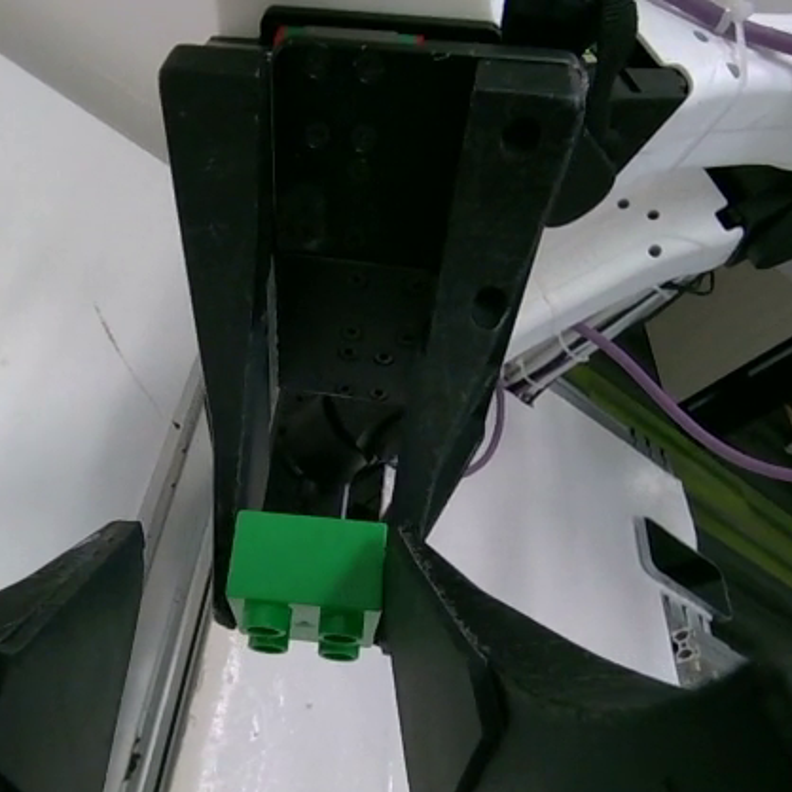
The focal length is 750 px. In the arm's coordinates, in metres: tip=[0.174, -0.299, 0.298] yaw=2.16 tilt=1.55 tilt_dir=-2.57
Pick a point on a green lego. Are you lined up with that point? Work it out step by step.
Green lego: pixel (307, 573)
Where the gripper would land if it went straight down: (232, 566)
Offset right in the picture ≈ 0.014 m
Offset up in the picture ≈ -0.001 m
Picture right, in the arm's axes = (cos(yaw), sin(yaw)) = (cos(2.16), sin(2.16)) = (-0.556, 0.831)
Picture up, in the arm's axes = (-sin(yaw), cos(yaw)) = (-0.831, -0.556)
Move = offset right × picture right + offset up × picture up = 0.014 × (-0.556, 0.831) + (-0.001) × (-0.831, -0.556) = (-0.007, 0.012) m
New position = tip + move = (0.174, -0.299) + (-0.007, 0.012) = (0.167, -0.287) m
Length of the move = √((-0.007)² + 0.012²) = 0.014 m
Lined up (within 0.02 m)? 0.014 < 0.02, so yes
